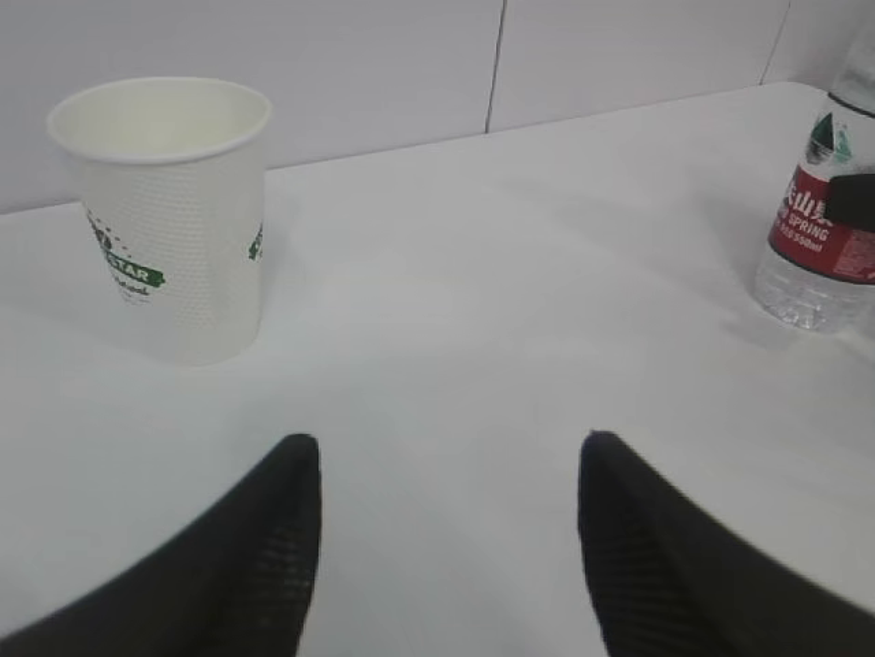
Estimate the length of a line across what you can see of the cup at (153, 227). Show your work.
Physical span ≈ 12.8 cm
Opposite edges: (148, 350), (160, 78)
Apparent span = √((160 - 148)² + (350 - 78)²) = 272 px
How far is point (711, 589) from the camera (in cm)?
7.2
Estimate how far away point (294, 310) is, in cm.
37.2
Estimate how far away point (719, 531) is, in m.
0.085
